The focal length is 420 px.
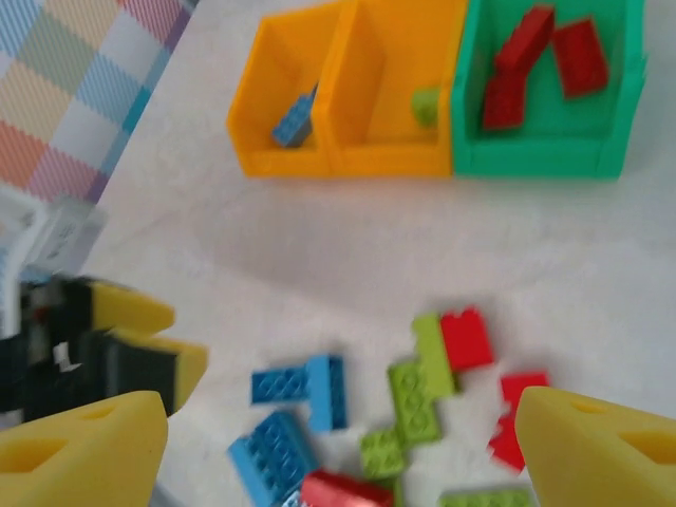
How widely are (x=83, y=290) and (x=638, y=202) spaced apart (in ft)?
1.335

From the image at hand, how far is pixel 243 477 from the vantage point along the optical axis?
358 millimetres

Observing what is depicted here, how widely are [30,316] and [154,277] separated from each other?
32.5 cm

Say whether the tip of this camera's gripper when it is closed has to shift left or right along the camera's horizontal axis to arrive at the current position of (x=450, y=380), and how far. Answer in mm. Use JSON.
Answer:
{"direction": "right", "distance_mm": 85}

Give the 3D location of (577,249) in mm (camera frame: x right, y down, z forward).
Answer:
(190, -4, 320)

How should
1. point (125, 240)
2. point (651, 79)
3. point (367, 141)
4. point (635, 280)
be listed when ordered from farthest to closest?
point (125, 240)
point (367, 141)
point (651, 79)
point (635, 280)

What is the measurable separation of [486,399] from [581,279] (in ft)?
0.383

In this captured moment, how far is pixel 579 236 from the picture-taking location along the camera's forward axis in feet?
1.058

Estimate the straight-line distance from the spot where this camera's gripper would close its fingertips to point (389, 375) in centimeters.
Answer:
26.5

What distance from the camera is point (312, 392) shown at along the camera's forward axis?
35.1 centimetres

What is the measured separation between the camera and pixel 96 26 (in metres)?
0.664

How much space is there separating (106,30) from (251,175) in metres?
0.445

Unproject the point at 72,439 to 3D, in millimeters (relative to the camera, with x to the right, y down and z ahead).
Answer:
(-44, 31, 69)

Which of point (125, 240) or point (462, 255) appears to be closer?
point (462, 255)

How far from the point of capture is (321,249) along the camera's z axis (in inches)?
17.04

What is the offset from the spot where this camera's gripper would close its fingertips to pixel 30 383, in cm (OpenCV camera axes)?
(-15.2, 2.9, 11.2)

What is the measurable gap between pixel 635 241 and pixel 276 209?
341 millimetres

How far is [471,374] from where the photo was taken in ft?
1.074

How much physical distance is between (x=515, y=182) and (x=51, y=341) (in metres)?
0.360

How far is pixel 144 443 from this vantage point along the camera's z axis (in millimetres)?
84

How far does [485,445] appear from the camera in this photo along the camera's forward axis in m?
0.308

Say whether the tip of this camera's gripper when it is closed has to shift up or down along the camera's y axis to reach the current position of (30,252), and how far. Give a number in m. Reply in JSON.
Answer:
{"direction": "up", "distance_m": 0.036}

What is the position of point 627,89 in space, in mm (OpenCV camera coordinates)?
(192, -108, 268)

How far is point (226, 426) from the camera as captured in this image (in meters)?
0.419

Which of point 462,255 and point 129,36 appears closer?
point 462,255

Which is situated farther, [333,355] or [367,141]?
[367,141]

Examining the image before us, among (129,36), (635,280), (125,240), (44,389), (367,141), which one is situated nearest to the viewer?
(44,389)
